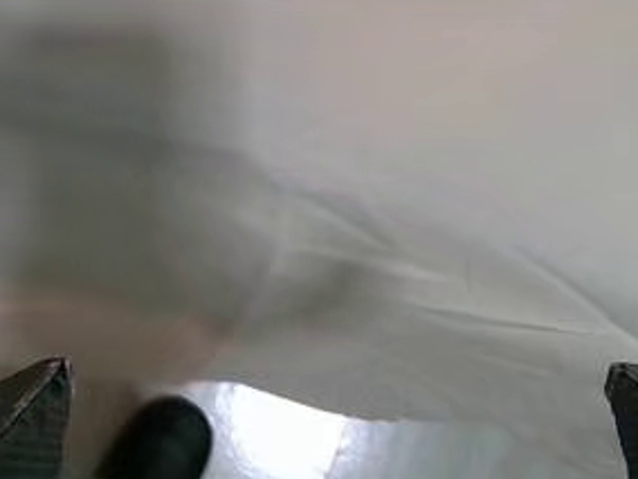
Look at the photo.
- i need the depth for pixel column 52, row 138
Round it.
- 24 centimetres
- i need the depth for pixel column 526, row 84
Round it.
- 23 centimetres
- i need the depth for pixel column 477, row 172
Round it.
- 23 centimetres
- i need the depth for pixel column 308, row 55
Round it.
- 22 centimetres
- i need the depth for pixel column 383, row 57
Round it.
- 23 centimetres
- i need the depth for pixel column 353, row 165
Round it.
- 23 centimetres
